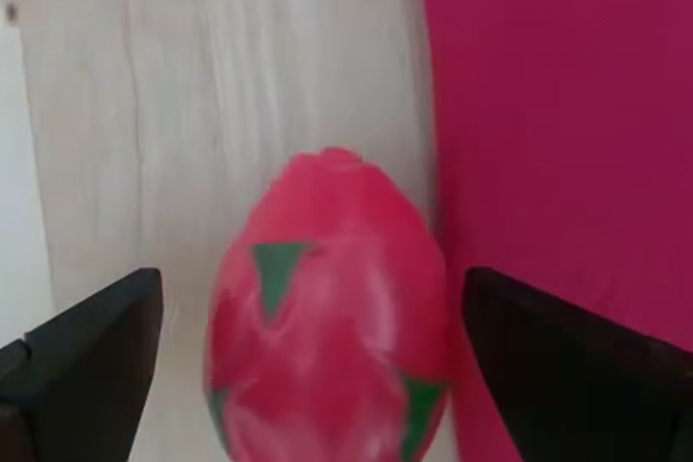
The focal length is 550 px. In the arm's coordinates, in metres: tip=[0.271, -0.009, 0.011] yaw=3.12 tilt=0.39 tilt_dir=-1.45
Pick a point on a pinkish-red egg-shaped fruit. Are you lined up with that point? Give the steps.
Pinkish-red egg-shaped fruit: at (328, 322)
Where the gripper would land: (317, 297)
Gap right in the picture ~ 0.001 m
Gap up in the picture ~ -0.002 m
Picture right, in the arm's axes = (cos(yaw), sin(yaw)) = (cos(3.12), sin(3.12)) = (-1.000, 0.022)
Picture up, in the arm's axes = (-sin(yaw), cos(yaw)) = (-0.022, -1.000)
Move = gap right * picture right + gap up * picture up = 0.001 * (-1.000, 0.022) + (-0.002) * (-0.022, -1.000) = (-0.001, 0.002) m
New position = tip + move = (0.271, -0.009) + (-0.001, 0.002) = (0.270, -0.007) m
Length of the move = sqrt((-0.001)**2 + 0.002**2) = 0.002 m
Lined up (within 0.02 m)? 0.002 < 0.02, so yes
